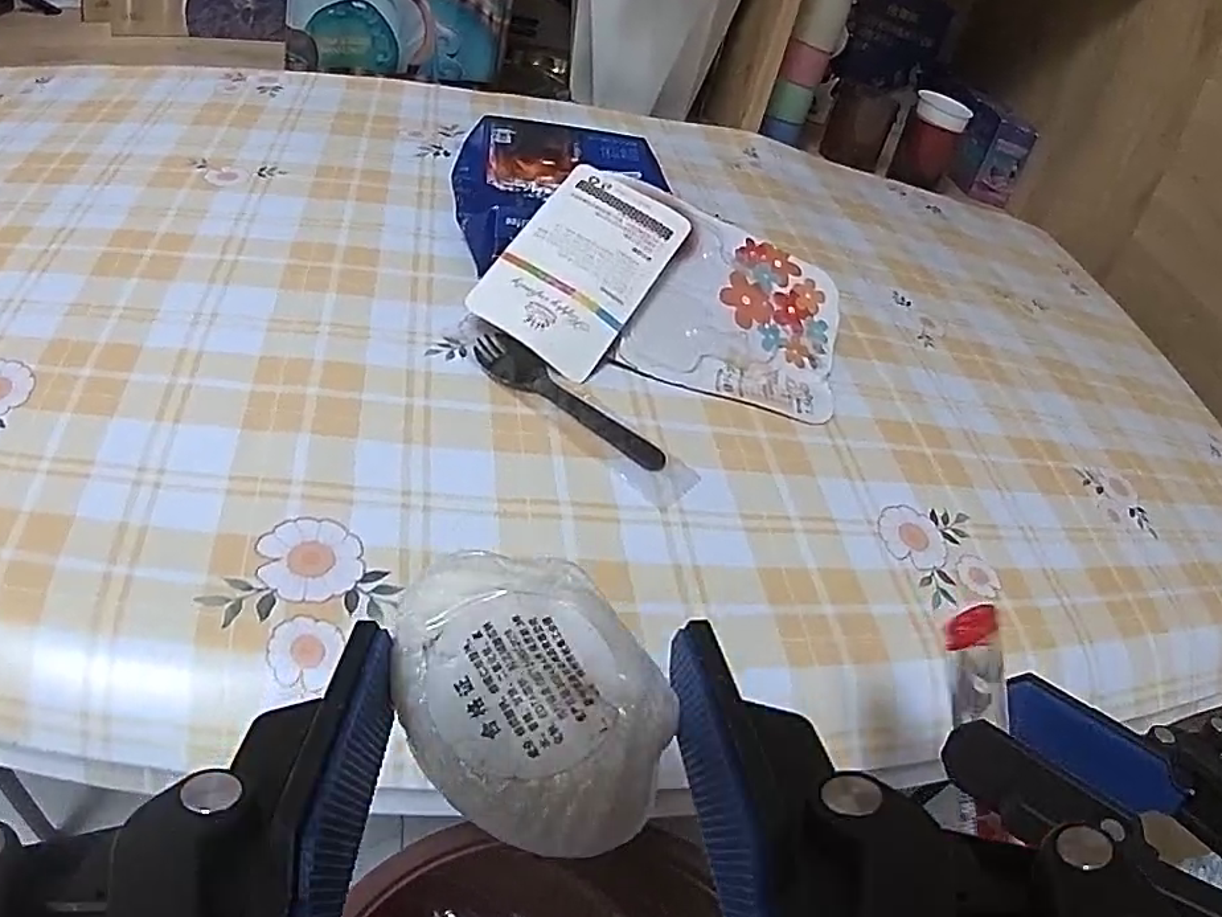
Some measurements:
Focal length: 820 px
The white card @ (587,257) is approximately 68 millimetres in width.
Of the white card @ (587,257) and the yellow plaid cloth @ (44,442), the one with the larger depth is the white card.
